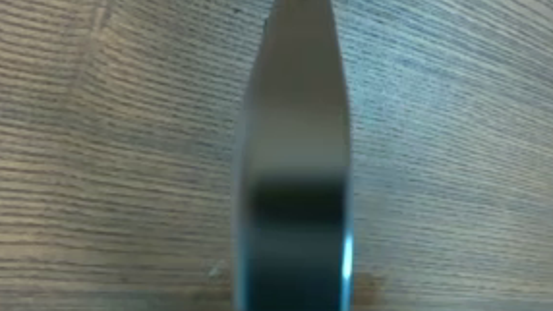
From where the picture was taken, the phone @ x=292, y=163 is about 62 mm away.
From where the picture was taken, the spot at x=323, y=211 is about 62 mm away.
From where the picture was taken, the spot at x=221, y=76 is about 192 mm away.
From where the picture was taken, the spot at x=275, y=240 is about 63 mm away.
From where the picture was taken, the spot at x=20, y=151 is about 173 mm away.
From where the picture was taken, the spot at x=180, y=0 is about 174 mm away.
